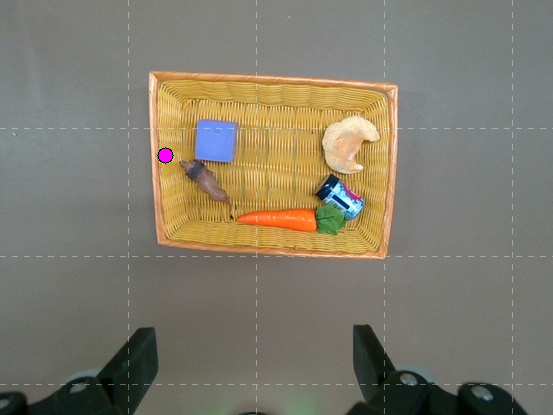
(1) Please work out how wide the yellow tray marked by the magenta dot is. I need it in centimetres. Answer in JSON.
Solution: {"value_cm": 39.6}
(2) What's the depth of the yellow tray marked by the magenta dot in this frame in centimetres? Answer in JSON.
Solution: {"value_cm": 56.1}
